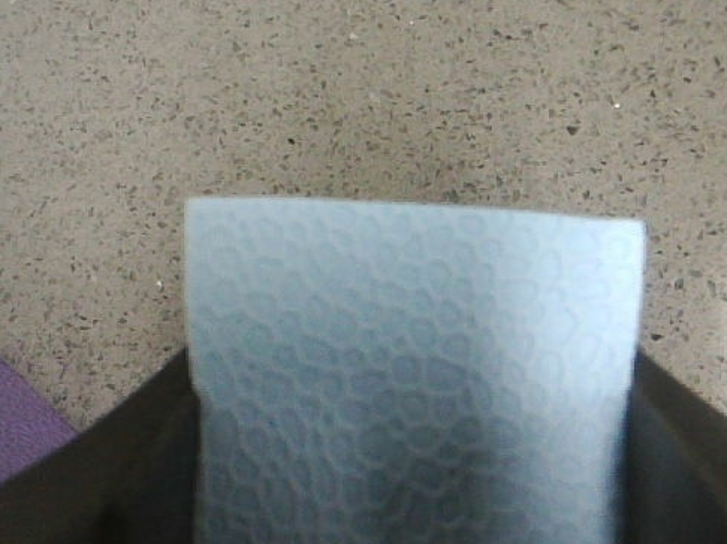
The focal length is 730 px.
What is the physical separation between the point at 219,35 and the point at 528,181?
124mm

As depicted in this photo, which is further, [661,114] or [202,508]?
[661,114]

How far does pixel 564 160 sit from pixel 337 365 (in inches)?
6.00

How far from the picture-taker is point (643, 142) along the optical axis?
8.60 inches

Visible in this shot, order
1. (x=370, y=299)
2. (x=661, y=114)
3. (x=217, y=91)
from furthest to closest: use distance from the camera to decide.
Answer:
(x=217, y=91) > (x=661, y=114) > (x=370, y=299)

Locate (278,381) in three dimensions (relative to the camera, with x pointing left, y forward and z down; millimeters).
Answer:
(11, 96, 14)

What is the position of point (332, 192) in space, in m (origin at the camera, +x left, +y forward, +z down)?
(0.010, 0.243, -0.027)

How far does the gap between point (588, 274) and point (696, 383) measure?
0.135 metres

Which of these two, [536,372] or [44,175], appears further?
[44,175]

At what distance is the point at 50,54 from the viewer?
281mm

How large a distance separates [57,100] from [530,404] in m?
0.241

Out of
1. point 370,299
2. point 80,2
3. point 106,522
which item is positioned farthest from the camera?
point 80,2

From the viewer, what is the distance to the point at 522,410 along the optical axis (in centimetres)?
9.3

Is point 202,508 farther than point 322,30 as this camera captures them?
No

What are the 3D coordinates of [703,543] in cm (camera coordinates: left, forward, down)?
(-3.4, 7.5, 2.7)

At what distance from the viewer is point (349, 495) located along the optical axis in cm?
9.5

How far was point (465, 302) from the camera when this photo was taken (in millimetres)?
93

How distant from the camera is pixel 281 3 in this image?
0.846 ft

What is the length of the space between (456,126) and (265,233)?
6.02 inches

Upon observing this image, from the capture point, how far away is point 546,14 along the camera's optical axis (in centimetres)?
23.2

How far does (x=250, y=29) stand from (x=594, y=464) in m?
0.211

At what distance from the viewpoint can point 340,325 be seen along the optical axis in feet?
0.310

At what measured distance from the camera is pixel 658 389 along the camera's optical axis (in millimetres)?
95
